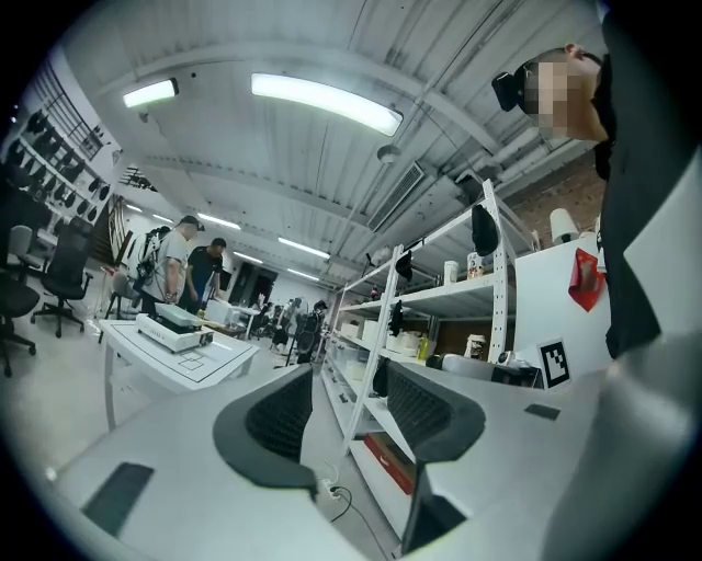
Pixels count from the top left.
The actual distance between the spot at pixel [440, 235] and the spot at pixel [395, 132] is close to 0.87 metres.
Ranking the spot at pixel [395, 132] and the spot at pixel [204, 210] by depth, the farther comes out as the spot at pixel [204, 210].
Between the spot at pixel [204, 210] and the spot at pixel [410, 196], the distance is 4.91 metres.
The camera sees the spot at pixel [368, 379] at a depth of 1.27 metres.
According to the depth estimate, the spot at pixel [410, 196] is 1.72 metres from the camera.
